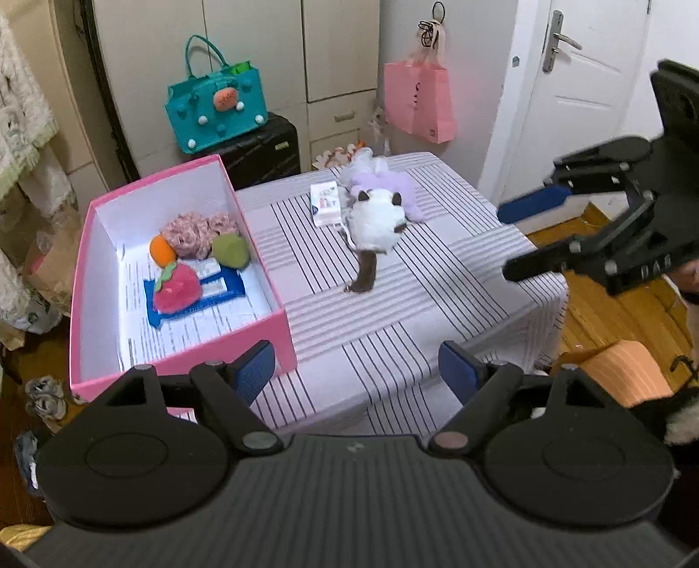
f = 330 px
**Question:** Between the tissue pack at pixel (325, 203) and the striped table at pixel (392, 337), how far is it?
**Answer:** 223mm

**Question:** Which of the strawberry plush at pixel (177, 291) and the green plush at pixel (230, 250) is at the front, depth-wise?
**Answer:** the strawberry plush

**Question:** How far would I have to move to get from the pink bag at pixel (419, 103) to the white plush cat at pixel (375, 221) in a straight line?
**Answer:** 831mm

**Question:** Roughly how far is the teal bag at pixel (216, 109) from the black suitcase at pixel (262, 149) in the actual scene?
**Answer:** 206mm

